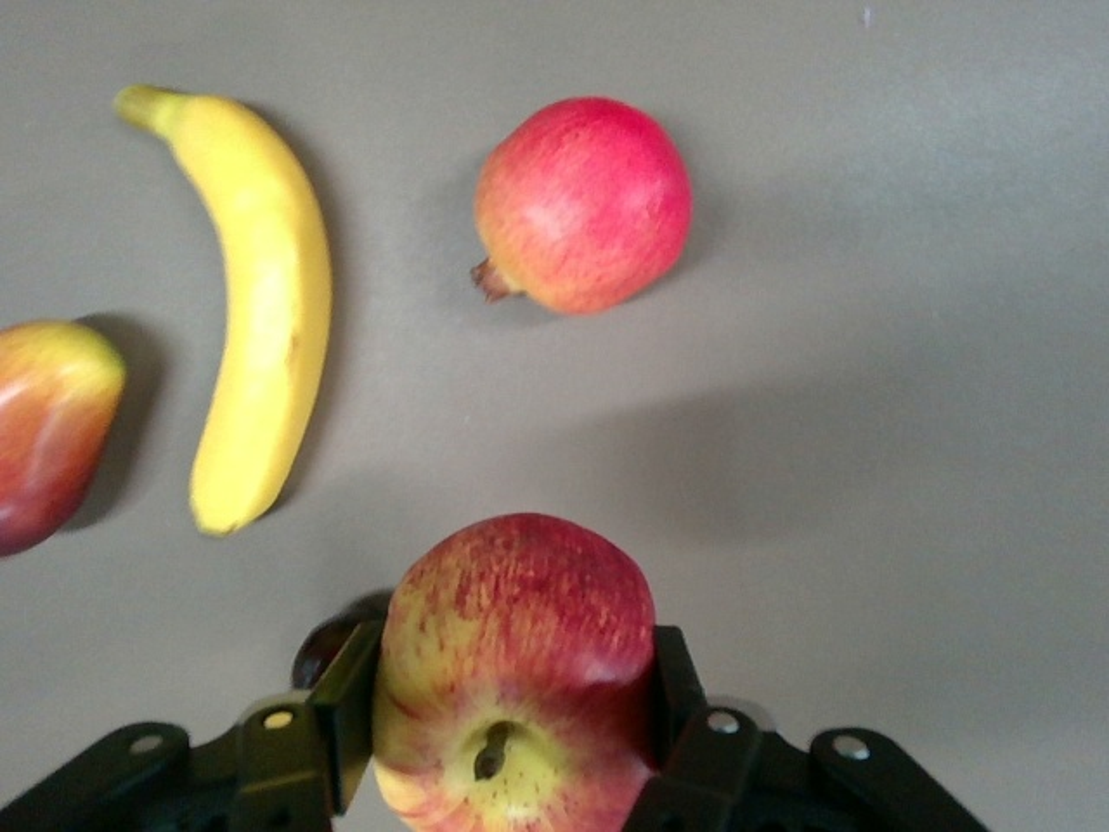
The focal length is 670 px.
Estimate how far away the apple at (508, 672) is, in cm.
13.5
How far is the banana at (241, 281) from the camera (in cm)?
27.3
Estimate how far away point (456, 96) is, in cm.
27.9
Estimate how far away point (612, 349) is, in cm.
29.8
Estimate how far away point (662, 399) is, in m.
0.302
